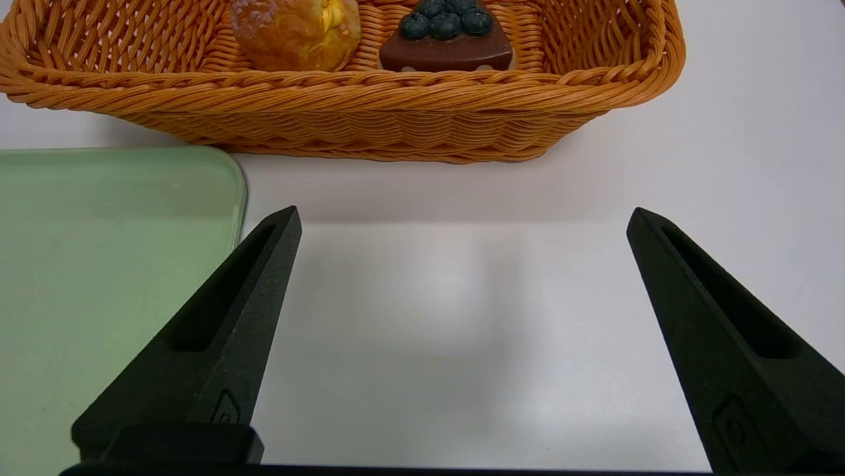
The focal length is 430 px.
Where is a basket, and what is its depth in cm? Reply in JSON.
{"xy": [136, 60], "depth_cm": 24.0}
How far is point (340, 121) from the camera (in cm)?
21.0
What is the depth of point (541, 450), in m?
0.19
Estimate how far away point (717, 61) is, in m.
0.30
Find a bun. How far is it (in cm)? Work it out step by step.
Location: (298, 35)
Edge pixels: (234, 35), (360, 35)
Apparent span = 360 - 234 = 126 px
Actual span ~ 7.2 cm
Depth = focal length * actual span / apparent span = 430 * 7.2 / 126 = 24.6 cm
